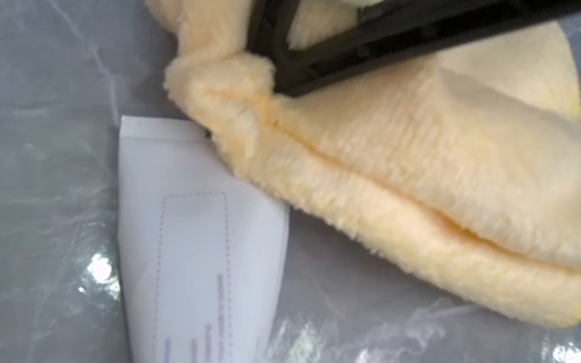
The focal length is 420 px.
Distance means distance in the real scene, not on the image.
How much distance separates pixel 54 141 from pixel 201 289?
6.4cm

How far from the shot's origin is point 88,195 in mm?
112

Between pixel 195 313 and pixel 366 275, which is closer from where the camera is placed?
pixel 195 313

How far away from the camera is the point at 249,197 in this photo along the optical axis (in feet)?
0.361

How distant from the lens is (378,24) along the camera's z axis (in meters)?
0.099

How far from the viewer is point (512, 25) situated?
0.085 metres

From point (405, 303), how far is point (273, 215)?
5.1 cm

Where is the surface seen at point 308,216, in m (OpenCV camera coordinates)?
(0.004, 0.010, 0.135)

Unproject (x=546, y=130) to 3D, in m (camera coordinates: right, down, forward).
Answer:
(0.062, -0.012, 0.123)

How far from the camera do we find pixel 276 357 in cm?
11.3

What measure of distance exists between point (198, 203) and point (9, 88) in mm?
71

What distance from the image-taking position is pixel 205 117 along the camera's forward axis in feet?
0.354

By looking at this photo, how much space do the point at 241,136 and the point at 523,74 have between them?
7.5cm

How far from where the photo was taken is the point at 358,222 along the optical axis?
4.38 inches

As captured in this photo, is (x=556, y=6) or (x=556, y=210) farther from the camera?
(x=556, y=210)

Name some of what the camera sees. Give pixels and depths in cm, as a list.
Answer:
- cloth [428,190]: 11.1 cm
- white toothpaste tube [199,280]: 9.3 cm

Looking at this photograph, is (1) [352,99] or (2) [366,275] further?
(2) [366,275]

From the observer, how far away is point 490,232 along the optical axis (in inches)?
4.53
